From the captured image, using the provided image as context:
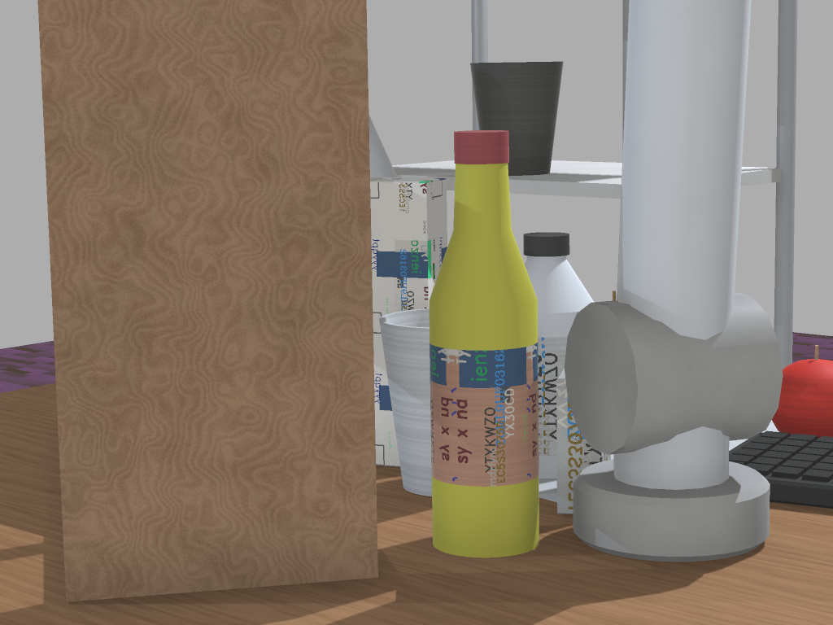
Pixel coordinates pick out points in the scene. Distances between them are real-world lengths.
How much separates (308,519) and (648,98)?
28.3cm

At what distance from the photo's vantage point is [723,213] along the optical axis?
92.0 cm

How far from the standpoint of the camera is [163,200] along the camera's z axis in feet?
2.815

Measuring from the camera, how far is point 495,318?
92.7 cm

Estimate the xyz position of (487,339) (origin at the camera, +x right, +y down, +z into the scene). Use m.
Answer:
(0.038, 0.015, 0.928)

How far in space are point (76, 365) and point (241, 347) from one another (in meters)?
0.083

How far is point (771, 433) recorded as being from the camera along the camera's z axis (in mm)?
1161

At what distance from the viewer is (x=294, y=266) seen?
2.874 ft

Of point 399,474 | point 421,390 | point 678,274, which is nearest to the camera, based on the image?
point 678,274

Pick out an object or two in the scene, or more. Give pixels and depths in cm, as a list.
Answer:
- bottle (484, 368): 93.0 cm

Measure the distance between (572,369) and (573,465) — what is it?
7.4cm

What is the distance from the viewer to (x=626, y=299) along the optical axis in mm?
941

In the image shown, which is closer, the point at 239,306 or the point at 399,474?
the point at 239,306

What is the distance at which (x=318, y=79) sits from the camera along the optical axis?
2.840 feet

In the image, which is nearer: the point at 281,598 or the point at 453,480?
the point at 281,598

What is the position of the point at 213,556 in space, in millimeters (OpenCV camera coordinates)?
(-104, 125, 888)

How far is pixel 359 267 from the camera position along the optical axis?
2.898 feet

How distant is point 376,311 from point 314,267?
0.269 meters
